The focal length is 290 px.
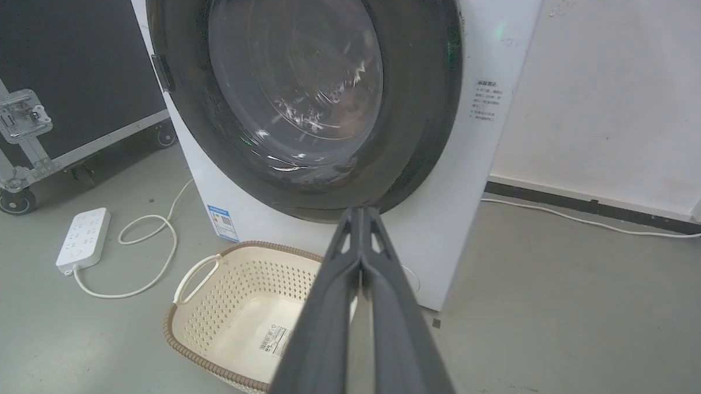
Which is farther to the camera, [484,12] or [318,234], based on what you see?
[318,234]

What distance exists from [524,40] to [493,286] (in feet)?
1.874

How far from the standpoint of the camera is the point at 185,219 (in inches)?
35.37

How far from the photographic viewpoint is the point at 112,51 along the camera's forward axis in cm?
96.0

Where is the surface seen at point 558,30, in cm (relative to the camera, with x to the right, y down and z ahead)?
(51.3, -41.1, 67.4)

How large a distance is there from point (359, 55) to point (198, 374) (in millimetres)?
629

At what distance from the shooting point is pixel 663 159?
0.727 meters

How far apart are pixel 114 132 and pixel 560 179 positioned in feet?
5.060

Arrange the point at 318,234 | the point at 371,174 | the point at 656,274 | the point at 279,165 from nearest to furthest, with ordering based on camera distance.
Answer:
the point at 371,174 → the point at 279,165 → the point at 318,234 → the point at 656,274

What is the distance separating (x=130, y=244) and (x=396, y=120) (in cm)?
86.5

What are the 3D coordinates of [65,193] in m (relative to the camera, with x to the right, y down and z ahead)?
(-1.065, -0.013, 1.029)

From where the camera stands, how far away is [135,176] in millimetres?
1117

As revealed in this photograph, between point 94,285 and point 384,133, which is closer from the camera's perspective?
point 384,133

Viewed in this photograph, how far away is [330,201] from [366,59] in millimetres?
220

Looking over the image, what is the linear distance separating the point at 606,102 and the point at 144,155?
5.497ft

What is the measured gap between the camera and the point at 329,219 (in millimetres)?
498

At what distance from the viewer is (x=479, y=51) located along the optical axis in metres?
0.313

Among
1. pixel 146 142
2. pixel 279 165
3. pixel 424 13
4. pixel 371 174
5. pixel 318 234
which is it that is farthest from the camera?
pixel 146 142

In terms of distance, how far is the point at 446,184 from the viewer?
421 millimetres

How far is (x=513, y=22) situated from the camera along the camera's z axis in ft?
0.942

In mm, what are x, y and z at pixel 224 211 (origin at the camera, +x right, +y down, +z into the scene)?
(-310, 36, 702)

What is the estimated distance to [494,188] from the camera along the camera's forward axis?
95.8 cm

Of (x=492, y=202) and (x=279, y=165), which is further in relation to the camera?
(x=492, y=202)
